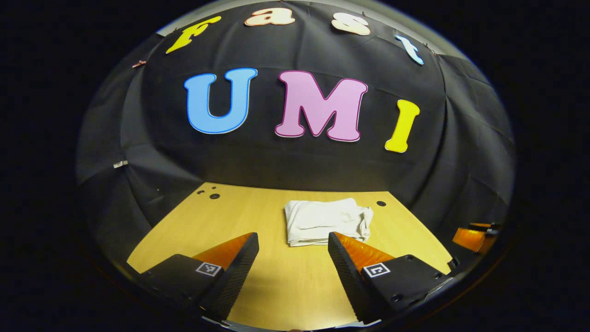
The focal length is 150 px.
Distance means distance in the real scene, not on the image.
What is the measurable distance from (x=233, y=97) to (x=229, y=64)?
17.6cm

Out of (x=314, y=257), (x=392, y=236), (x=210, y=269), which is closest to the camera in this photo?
(x=210, y=269)

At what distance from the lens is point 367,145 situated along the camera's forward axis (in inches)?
23.64

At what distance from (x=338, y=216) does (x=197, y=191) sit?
2.390ft

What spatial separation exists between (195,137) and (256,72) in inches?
16.86

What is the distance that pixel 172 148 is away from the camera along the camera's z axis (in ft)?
1.917

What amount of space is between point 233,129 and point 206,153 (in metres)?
0.218

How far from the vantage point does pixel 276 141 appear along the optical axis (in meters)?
0.596

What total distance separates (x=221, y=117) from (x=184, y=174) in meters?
0.482

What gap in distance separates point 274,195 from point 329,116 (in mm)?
487

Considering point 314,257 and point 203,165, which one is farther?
point 203,165

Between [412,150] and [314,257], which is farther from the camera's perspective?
[412,150]

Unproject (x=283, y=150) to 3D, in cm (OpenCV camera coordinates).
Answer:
(-5.0, -8.9, 62.2)

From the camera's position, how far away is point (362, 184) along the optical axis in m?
0.736

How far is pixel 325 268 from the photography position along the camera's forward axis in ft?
1.084

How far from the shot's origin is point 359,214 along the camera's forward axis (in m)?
0.531

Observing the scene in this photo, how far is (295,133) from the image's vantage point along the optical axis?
572mm

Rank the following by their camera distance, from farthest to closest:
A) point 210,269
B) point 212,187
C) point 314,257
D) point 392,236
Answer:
point 212,187, point 392,236, point 314,257, point 210,269

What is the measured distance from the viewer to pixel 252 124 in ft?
1.795

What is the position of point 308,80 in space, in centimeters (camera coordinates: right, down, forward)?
(5.0, -37.5, 45.4)

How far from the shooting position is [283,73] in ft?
1.442

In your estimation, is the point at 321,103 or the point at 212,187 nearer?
the point at 321,103

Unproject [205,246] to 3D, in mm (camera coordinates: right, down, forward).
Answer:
(-297, 293, 360)
